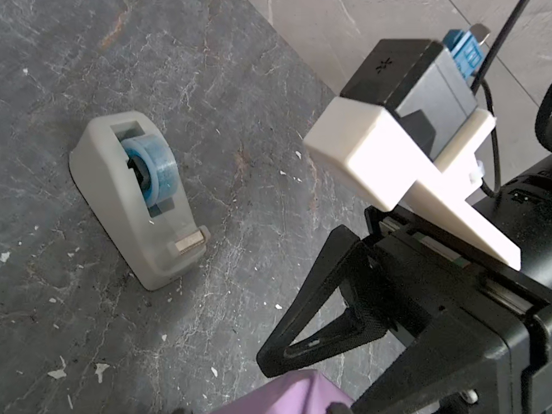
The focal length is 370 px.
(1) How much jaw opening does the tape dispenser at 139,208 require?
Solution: 68 mm
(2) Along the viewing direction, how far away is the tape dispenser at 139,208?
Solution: 261 mm
